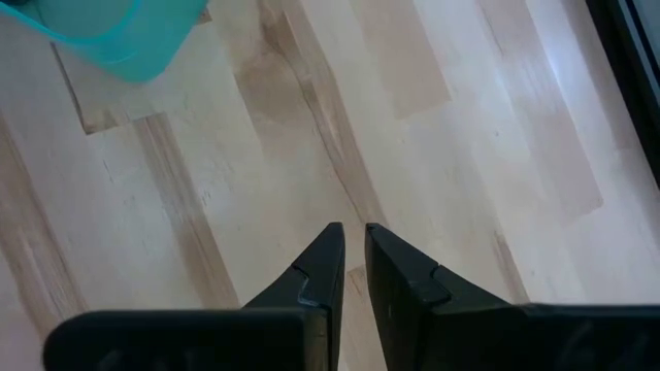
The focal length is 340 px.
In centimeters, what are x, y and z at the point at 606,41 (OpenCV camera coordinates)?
(21.5, -11.1, 25.7)

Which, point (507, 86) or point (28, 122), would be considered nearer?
point (28, 122)

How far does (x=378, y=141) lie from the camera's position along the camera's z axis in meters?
0.217

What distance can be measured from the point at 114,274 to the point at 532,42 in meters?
0.315

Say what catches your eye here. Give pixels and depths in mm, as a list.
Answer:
- tray [113,41]: 131 mm

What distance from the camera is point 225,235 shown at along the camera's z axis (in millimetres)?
194

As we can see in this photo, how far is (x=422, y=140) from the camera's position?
22.3cm

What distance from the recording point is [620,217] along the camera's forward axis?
0.248m

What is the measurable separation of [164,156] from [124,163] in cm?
2.2

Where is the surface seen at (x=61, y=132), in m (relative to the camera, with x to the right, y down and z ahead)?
(-0.147, -0.029, 0.183)

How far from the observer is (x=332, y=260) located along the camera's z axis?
0.261 feet

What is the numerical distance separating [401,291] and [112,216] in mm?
173

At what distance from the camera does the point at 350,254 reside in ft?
0.680

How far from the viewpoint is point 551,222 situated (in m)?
0.237

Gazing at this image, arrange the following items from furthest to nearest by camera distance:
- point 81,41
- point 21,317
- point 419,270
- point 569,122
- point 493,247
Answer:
1. point 569,122
2. point 493,247
3. point 21,317
4. point 81,41
5. point 419,270

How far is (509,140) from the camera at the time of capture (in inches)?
9.27

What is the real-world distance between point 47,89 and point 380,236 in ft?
0.661

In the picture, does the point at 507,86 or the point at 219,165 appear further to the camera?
the point at 507,86
